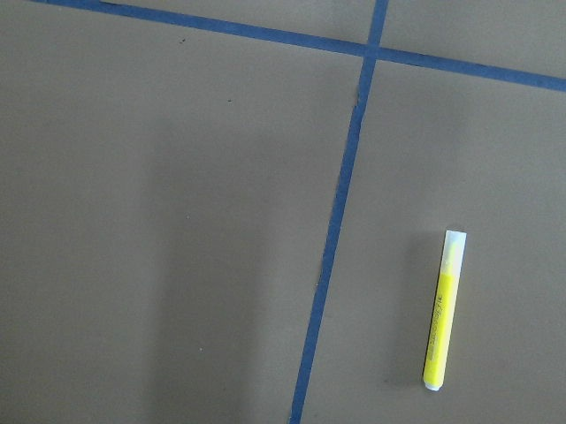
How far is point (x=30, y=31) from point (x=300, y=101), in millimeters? 248 mm
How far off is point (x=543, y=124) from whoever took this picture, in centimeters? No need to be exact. 33 cm
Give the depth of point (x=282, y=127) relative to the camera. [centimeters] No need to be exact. 35 cm
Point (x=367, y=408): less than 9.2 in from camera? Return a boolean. false
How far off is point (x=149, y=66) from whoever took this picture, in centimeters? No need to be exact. 35 cm
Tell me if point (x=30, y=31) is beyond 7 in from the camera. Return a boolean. true
